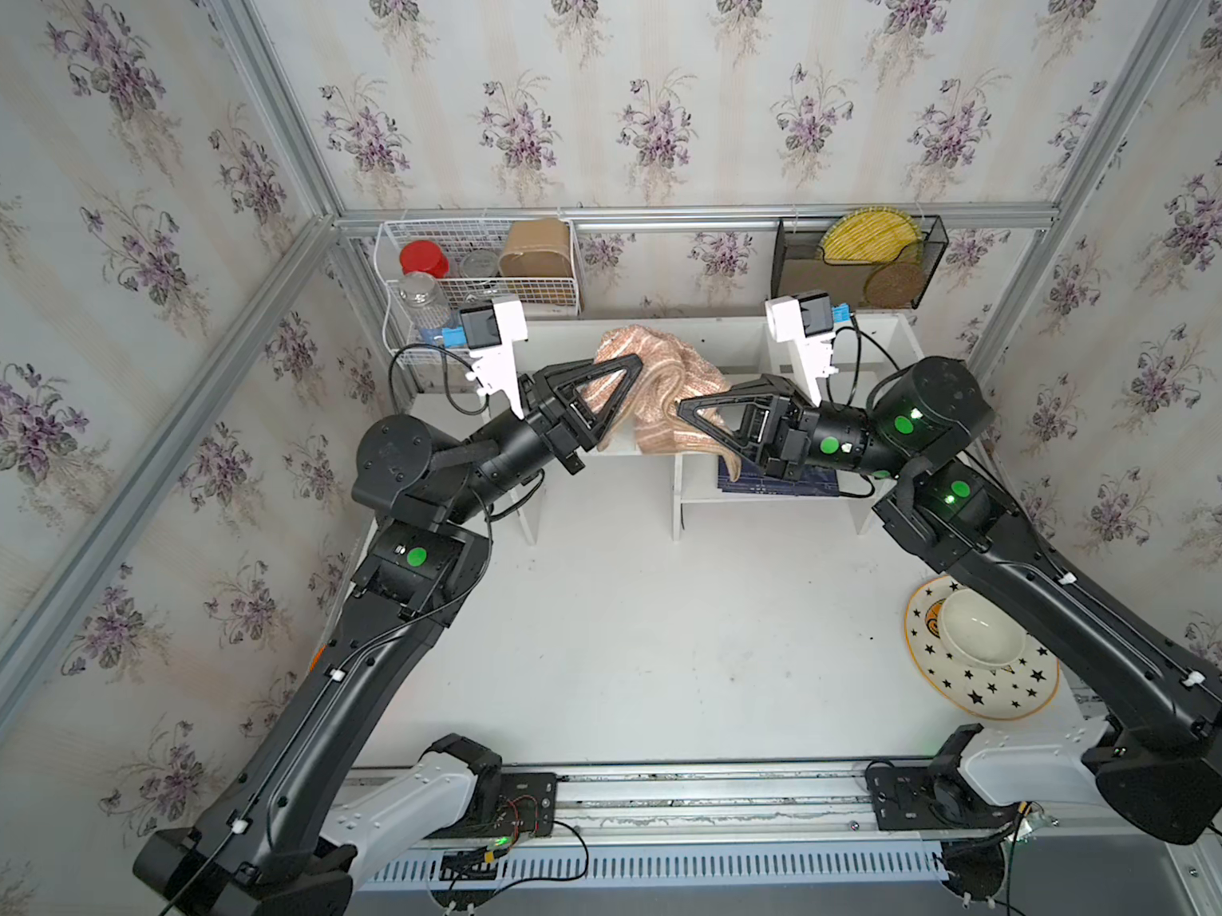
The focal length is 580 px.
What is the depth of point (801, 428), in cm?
44.9
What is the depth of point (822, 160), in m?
0.933
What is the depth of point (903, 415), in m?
0.437
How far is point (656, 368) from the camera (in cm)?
46.7
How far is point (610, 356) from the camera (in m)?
0.489
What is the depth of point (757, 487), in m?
0.902
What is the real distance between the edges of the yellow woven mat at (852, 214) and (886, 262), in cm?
10.5
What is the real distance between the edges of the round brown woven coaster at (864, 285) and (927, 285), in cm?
10.6
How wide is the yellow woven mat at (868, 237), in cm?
12.7
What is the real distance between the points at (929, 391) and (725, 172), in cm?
66.5
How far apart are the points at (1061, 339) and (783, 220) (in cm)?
53.7
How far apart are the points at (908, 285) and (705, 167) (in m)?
0.393
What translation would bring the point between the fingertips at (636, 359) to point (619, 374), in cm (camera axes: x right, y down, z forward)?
-1.4, 1.4, -0.7
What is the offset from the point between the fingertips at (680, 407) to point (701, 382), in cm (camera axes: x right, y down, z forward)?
1.8, -2.1, -0.1
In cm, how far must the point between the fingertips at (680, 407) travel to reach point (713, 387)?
3.2
